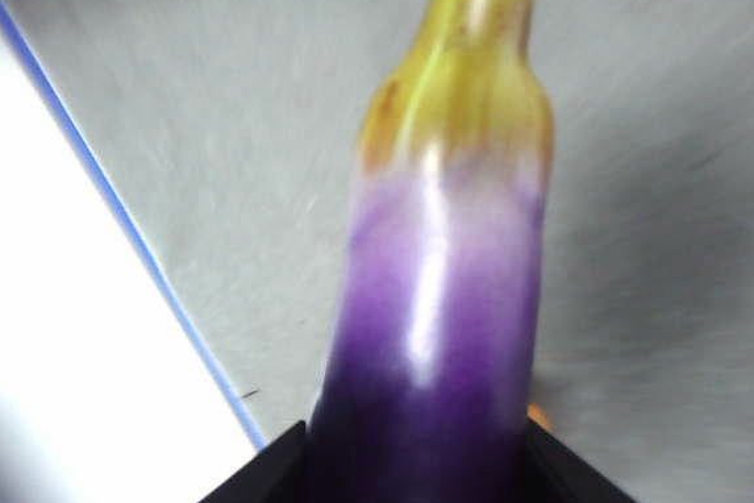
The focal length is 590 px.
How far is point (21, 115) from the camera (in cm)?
27.2
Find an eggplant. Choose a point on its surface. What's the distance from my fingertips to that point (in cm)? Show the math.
Where the fingertips would meet: pixel (413, 438), depth ~ 12.3 cm
Eggplant: pixel (438, 311), depth ~ 9.0 cm
Forward = object depth - fingertip depth = 9.0 - 12.3 = -3.3 cm
Right of the fingertips ~ 0.4 cm
Down from the fingertips ~ -2.7 cm
Straight-line distance = sqrt(forward**2 + right**2 + down**2) = sqrt((-3.3)**2 + 0.4**2 + (-2.7)**2) = 4.3 cm
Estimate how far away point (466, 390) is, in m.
0.090
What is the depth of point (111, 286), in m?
0.287
